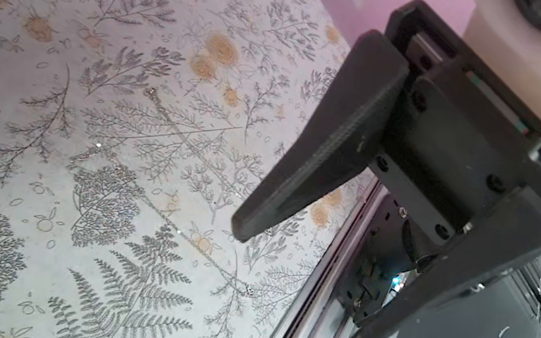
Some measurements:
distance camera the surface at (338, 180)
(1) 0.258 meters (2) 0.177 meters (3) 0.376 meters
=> (2) 0.177 meters
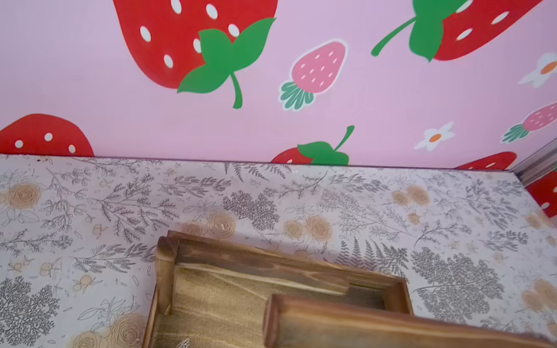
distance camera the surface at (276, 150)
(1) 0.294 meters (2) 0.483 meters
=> (2) 0.483 meters
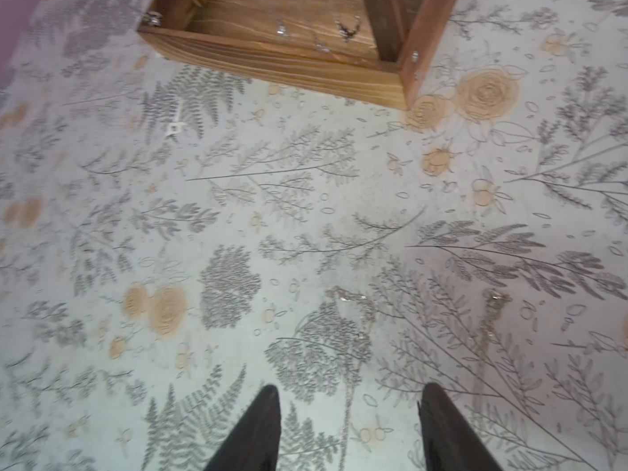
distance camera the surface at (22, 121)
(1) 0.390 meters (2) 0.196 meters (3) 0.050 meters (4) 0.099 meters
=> (1) 0.390 meters
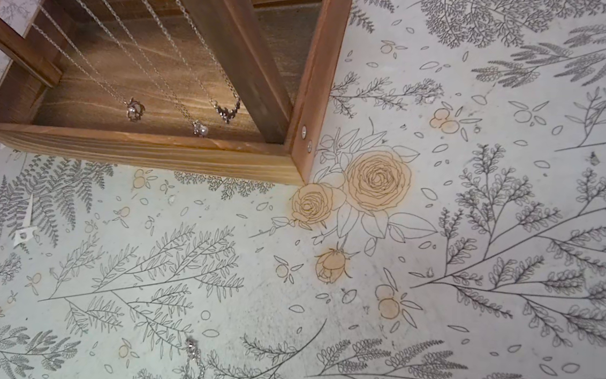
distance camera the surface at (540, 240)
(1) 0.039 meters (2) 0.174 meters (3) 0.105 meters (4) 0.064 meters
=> (2) 0.174 meters
